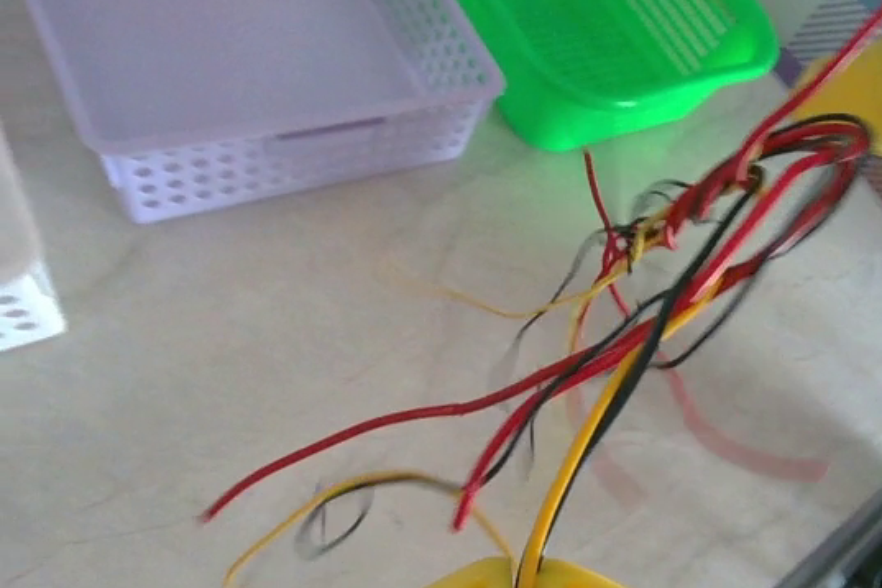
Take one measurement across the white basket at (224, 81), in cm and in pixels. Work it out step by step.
Actual span ≈ 25.0 cm
Opposite edges: (63, 89), (501, 89)
Span in pixels = 501 − 63 = 438 px
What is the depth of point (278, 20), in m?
0.498
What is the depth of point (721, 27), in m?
0.576
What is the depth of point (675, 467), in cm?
44.9
